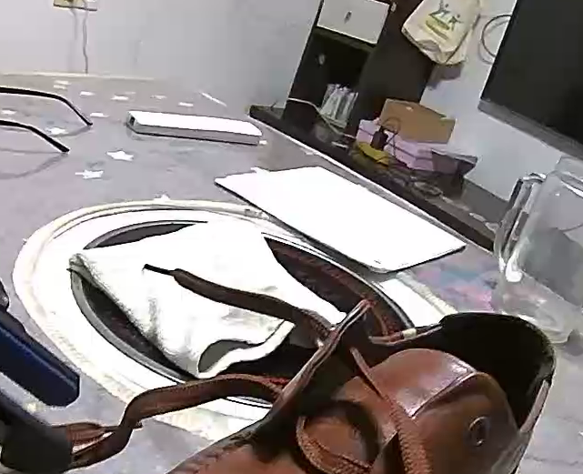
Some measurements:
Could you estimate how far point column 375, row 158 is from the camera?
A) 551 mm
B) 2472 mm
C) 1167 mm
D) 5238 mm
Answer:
B)
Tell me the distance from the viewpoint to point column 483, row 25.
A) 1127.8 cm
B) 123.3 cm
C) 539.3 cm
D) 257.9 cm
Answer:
D)
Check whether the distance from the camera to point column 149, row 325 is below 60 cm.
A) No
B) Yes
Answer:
B)
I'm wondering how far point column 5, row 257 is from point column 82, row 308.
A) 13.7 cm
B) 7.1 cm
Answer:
B)
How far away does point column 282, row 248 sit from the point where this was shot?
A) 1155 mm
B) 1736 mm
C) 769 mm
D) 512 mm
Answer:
D)
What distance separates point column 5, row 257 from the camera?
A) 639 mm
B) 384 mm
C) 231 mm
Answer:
B)
